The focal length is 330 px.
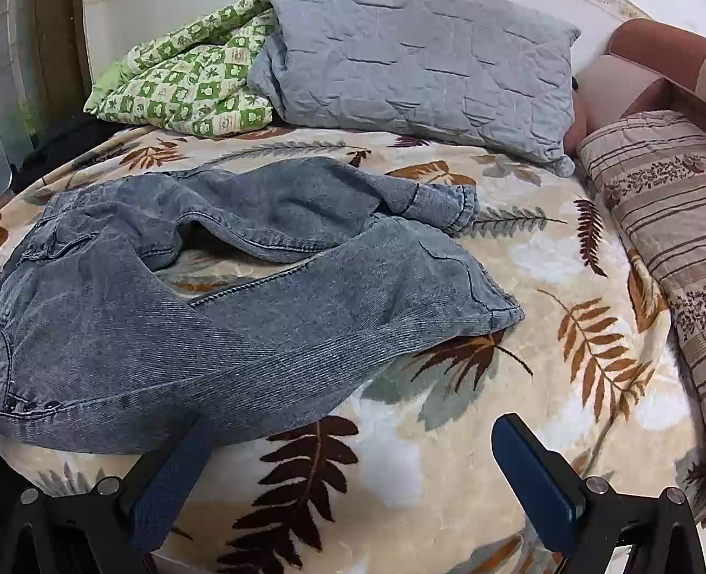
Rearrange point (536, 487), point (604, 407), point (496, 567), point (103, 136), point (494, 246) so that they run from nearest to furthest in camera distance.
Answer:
point (536, 487) → point (496, 567) → point (604, 407) → point (494, 246) → point (103, 136)

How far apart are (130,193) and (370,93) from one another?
406 millimetres

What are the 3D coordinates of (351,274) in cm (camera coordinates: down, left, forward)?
(-0.9, 0.1, 25.7)

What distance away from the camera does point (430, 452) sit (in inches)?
7.20

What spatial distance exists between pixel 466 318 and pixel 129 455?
9.44 inches

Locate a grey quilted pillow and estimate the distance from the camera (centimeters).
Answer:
(420,59), 47.6 centimeters

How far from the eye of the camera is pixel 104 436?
14.4 centimetres

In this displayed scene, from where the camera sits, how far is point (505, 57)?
0.457m

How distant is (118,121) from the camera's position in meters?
0.514

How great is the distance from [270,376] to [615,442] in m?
0.264

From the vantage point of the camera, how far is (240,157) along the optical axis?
0.466 m

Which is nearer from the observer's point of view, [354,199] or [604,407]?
[604,407]

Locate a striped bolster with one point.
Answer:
[695,270]

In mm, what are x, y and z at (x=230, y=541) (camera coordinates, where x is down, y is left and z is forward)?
(147, 73, 143)

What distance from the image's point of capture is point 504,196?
43.9 cm

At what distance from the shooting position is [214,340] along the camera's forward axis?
17.9cm

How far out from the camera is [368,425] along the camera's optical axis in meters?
0.194

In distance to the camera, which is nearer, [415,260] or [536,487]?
[536,487]

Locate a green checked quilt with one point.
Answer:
(181, 81)

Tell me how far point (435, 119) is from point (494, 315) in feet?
1.377
